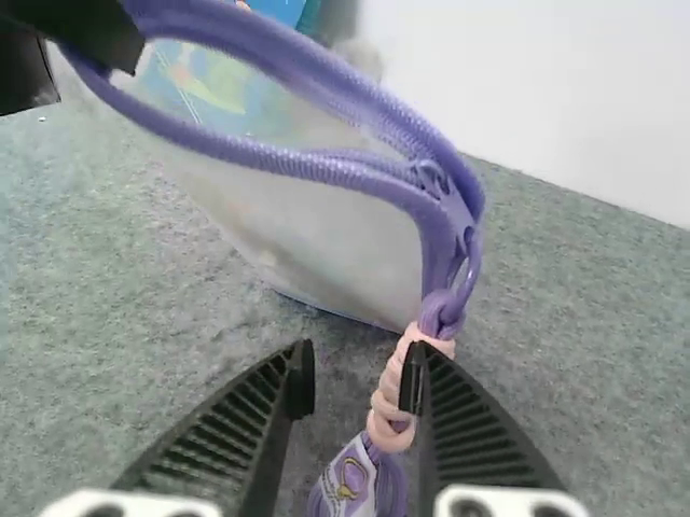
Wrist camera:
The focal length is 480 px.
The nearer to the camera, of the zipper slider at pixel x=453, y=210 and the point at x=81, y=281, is the zipper slider at pixel x=453, y=210.
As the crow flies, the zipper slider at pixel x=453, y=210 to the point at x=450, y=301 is 2.9 cm.
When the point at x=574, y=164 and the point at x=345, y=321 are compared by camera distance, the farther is the point at x=574, y=164.
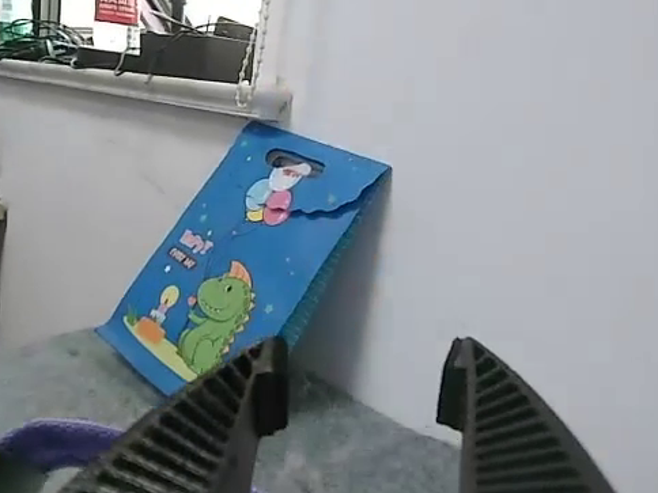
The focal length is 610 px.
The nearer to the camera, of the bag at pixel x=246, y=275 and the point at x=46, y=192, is the bag at pixel x=246, y=275.
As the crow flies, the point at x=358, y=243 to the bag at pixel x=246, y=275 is 10.3 cm.
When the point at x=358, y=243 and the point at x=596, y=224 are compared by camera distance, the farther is the point at x=358, y=243.
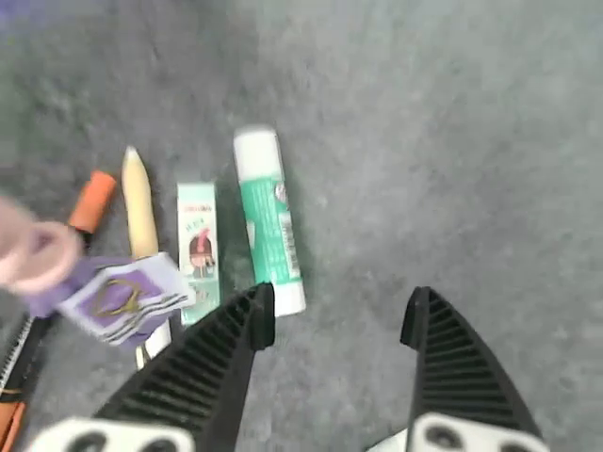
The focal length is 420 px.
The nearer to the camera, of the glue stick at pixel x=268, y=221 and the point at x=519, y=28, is the glue stick at pixel x=268, y=221.
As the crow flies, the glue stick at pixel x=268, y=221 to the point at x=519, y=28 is 18.5 cm.
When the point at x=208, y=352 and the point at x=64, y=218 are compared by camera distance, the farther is the point at x=64, y=218.
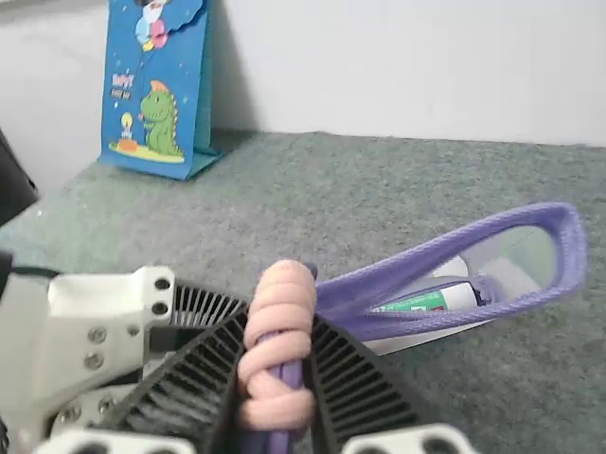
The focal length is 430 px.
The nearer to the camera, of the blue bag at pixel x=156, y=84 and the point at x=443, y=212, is the point at x=443, y=212.
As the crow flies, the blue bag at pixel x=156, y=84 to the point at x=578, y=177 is 53.5 cm.
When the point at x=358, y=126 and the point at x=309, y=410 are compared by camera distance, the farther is the point at x=358, y=126.
